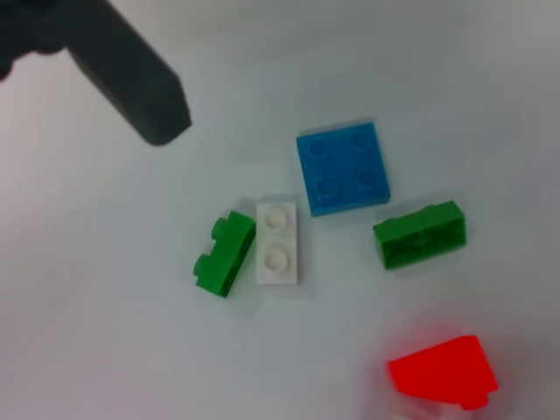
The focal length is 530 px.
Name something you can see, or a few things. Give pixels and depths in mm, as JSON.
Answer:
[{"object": "red block", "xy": [443, 371], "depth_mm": 181}, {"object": "blue plate", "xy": [343, 167], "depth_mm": 205}]

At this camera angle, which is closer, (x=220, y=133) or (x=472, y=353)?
(x=472, y=353)

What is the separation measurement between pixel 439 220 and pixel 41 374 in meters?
0.161

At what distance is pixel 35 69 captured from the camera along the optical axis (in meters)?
0.239

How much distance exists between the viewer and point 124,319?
0.680 ft

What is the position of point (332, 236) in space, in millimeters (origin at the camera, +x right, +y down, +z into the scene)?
(18, 9, 209)

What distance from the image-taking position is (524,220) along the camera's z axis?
204mm

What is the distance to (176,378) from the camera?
20.0 centimetres

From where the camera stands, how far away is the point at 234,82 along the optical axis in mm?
229

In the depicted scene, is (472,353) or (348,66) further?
(348,66)

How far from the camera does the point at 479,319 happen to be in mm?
197

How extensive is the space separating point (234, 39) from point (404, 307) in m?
0.135

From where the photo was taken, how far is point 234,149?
0.726 feet

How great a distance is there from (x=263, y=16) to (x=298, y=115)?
0.165 feet

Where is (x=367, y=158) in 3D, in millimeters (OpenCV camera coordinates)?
(32, -21, 205)

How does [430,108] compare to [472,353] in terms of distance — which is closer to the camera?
[472,353]

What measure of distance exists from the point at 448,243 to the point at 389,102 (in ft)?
0.210

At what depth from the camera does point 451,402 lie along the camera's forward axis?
179mm
